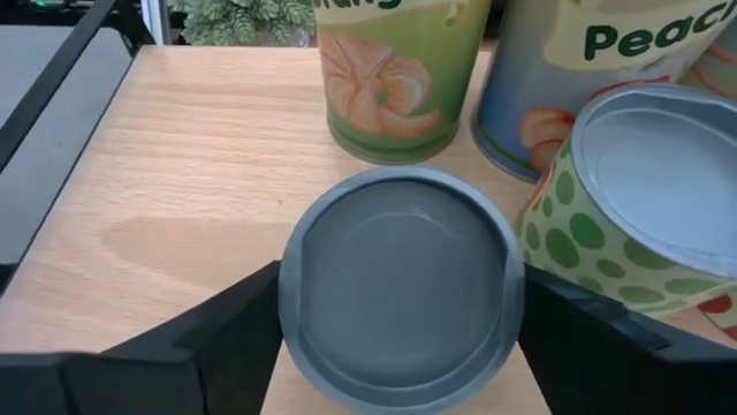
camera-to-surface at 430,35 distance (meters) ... 0.119
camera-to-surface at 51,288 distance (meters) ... 0.151
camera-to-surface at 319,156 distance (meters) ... 0.182
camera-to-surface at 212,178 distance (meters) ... 0.178
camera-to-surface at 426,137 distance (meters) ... 0.164
